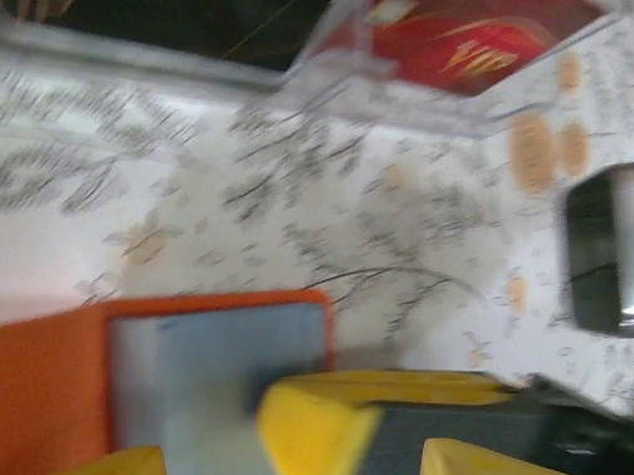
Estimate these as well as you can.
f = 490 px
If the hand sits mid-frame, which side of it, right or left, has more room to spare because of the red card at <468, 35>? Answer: left
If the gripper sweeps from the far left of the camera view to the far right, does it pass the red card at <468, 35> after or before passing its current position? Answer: after
